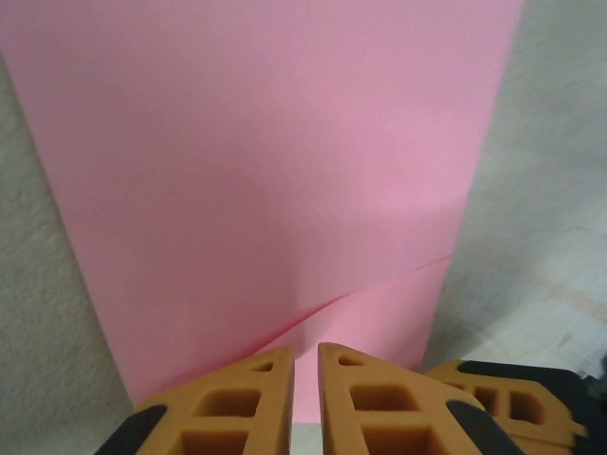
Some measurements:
**What depth would a depth sensor at the camera report for pixel (x=92, y=426)?
Options: 8.1 in | 4.9 in | 1.8 in | 3.0 in**
3.0 in

**What's the distance to pixel (x=384, y=263) from the camera position?
Options: 2.4 in | 4.2 in**
4.2 in

**Hey, which is nearer the camera, pixel (x=397, y=152) or pixel (x=115, y=227)?
Options: pixel (x=397, y=152) | pixel (x=115, y=227)**
pixel (x=115, y=227)

